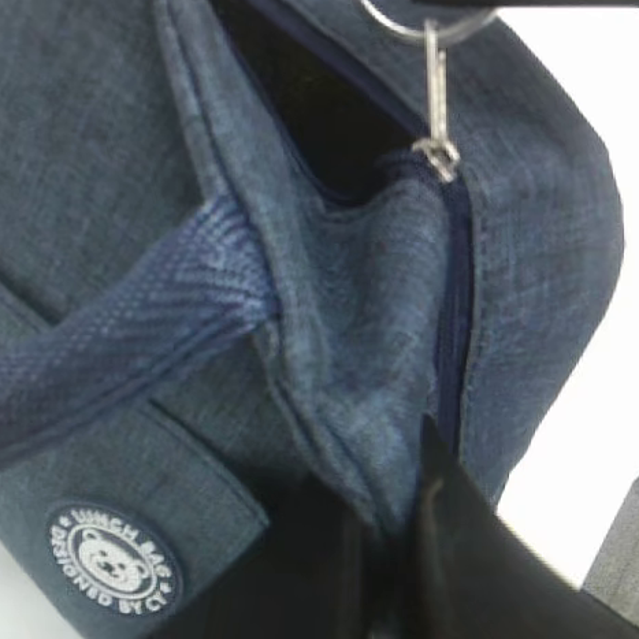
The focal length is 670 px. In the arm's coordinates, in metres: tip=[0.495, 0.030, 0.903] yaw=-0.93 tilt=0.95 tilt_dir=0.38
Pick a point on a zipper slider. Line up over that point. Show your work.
Zipper slider: pixel (439, 159)
Where the gripper would land: (237, 589)
Error right in the image ~ -0.003 m
Error up in the image ~ 0.047 m
Image right, in the arm's axes = (cos(yaw), sin(yaw)) = (cos(-0.93), sin(-0.93)) = (0.598, -0.802)
Image up, in the arm's axes = (-sin(yaw), cos(yaw)) = (0.802, 0.598)
Move = error right * image right + error up * image up = -0.003 * (0.598, -0.802) + 0.047 * (0.802, 0.598) = (0.036, 0.031) m
Target = tip + move = (0.495, 0.030) + (0.036, 0.031) = (0.531, 0.061) m
Length of the move = sqrt(0.036**2 + 0.031**2) = 0.048 m
Lined up to begin with (within 0.02 m)? 0.048 >= 0.02, so no
